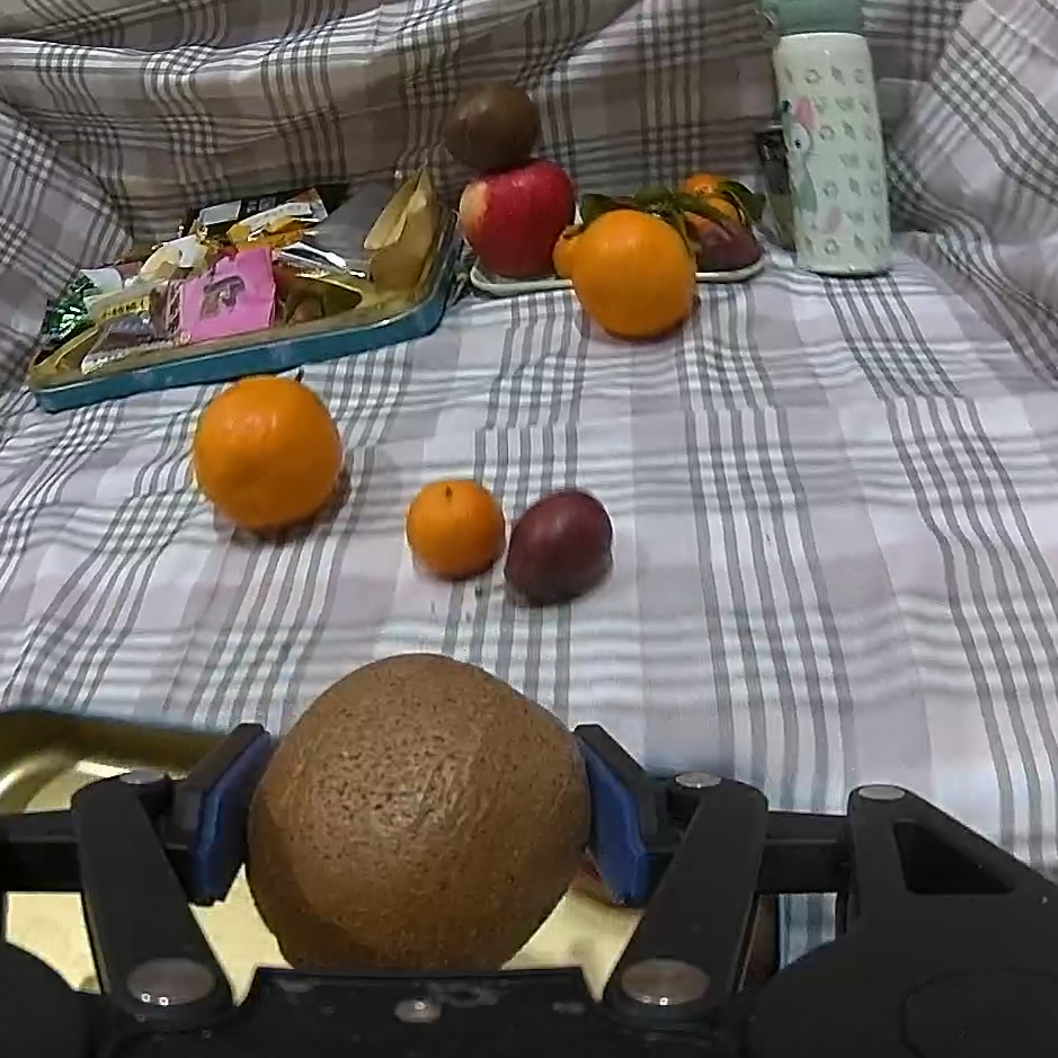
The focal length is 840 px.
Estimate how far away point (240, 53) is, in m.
0.525
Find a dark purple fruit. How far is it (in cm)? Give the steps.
Pixel: (557, 557)
Edges: (558, 491), (558, 602)
Span in the image = 602 - 491 = 111 px
Physical span: about 4.1 cm
Distance = focal length * physical span / span in the image = 840 * 4.1 / 111 = 31.0 cm
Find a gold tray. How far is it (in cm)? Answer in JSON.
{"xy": [30, 755], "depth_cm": 31.7}
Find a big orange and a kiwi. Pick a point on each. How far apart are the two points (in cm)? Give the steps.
Big orange: at (268, 441), depth: about 35.4 cm
Kiwi: at (418, 827), depth: about 10.0 cm
Offset across the image: about 10.1 cm
Depth offset = 35.4 - 10.0 = 25.4 cm
Distance = sqrt(offset across the image^2 + depth offset^2) = sqrt(10.1^2 + 25.4^2) = 27.3 cm
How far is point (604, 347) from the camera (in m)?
0.447
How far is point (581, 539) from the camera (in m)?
0.304
